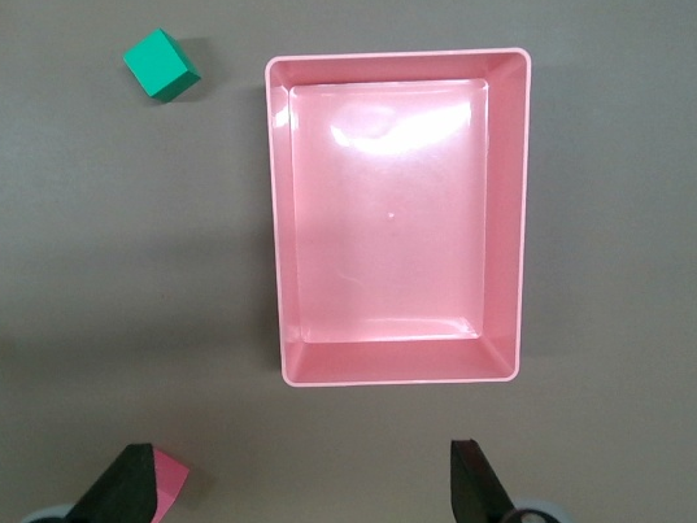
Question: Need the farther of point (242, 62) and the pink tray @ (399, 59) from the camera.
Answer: Point (242, 62).

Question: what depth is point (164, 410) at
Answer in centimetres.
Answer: 62.4 cm.

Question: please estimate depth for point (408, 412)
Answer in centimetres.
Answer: 62.6 cm.

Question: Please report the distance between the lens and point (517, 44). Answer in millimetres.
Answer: 540 mm.

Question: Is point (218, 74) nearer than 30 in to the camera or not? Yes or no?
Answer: Yes.

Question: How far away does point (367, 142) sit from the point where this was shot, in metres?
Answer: 0.559 m.

